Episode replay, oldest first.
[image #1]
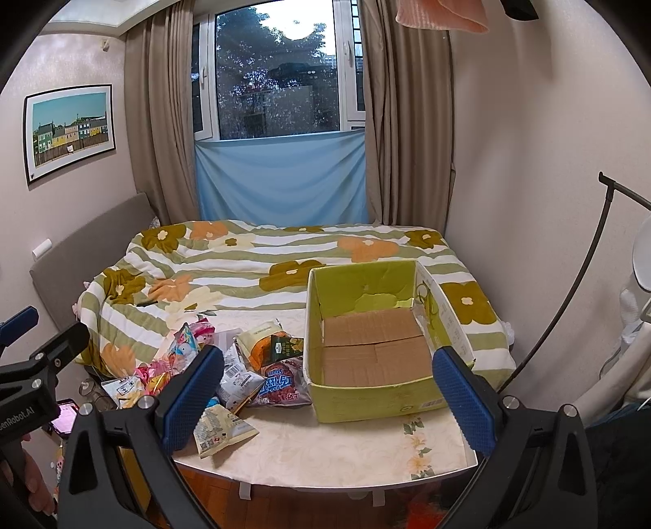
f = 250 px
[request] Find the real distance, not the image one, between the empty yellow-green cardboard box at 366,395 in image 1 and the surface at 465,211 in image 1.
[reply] ~130.1 cm
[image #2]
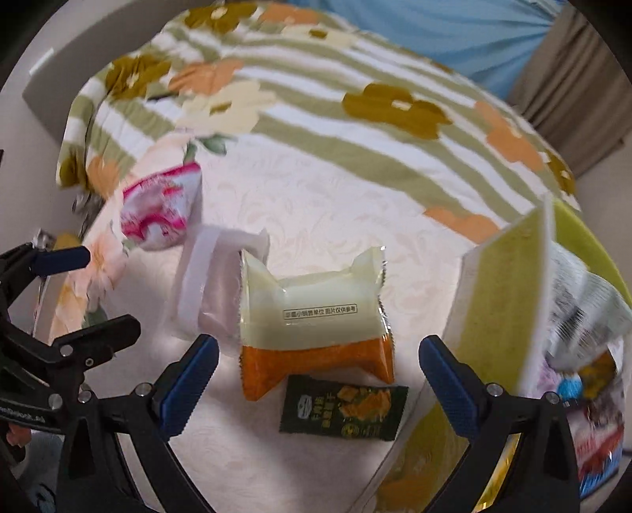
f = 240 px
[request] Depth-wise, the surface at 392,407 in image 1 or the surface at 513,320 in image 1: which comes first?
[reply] the surface at 392,407 in image 1
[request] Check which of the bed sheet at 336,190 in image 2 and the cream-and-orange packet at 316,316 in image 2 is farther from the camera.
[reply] the bed sheet
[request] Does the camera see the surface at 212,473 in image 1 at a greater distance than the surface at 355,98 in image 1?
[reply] no
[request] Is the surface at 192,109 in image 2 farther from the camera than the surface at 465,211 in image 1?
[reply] no
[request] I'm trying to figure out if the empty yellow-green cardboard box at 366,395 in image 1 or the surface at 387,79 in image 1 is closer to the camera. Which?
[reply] the empty yellow-green cardboard box at 366,395 in image 1
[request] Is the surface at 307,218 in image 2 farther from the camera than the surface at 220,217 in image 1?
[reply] no
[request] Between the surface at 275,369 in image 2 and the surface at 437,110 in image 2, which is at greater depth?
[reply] the surface at 437,110 in image 2
